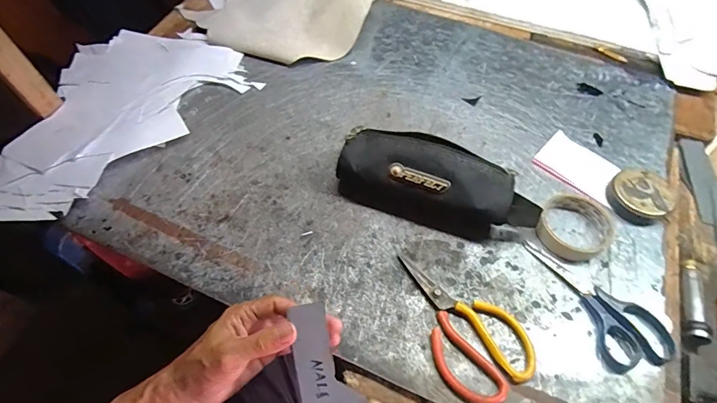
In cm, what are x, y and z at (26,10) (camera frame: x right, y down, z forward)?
(-94.7, -54.3, 119.7)

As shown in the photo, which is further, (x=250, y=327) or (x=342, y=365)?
(x=342, y=365)

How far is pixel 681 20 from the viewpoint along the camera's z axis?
2.376 feet

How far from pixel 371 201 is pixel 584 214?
27.8 centimetres

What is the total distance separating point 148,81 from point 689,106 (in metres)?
0.84

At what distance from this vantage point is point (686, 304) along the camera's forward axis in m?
0.48

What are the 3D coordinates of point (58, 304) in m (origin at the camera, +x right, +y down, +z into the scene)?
(-0.962, 0.330, 1.318)

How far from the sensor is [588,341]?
0.45 meters

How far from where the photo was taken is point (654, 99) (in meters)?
0.67

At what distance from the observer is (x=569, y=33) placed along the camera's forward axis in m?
0.74

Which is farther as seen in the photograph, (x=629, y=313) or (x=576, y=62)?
(x=576, y=62)

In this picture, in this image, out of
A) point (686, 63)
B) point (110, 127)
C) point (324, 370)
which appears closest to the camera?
point (324, 370)

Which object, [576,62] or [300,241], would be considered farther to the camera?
[576,62]

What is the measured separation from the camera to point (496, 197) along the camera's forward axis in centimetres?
48.4

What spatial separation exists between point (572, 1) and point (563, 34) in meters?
0.08

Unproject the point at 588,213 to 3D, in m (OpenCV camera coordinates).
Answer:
(0.296, 0.015, 0.539)

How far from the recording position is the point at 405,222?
533 mm

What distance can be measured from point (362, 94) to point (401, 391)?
437mm

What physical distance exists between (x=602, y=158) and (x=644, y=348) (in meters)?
0.28

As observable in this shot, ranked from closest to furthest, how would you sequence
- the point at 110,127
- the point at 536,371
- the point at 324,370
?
1. the point at 324,370
2. the point at 536,371
3. the point at 110,127

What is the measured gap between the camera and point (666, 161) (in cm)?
59.9

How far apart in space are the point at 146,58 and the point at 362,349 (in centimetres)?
56.7

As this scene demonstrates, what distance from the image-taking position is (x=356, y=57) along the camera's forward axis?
71.7 cm
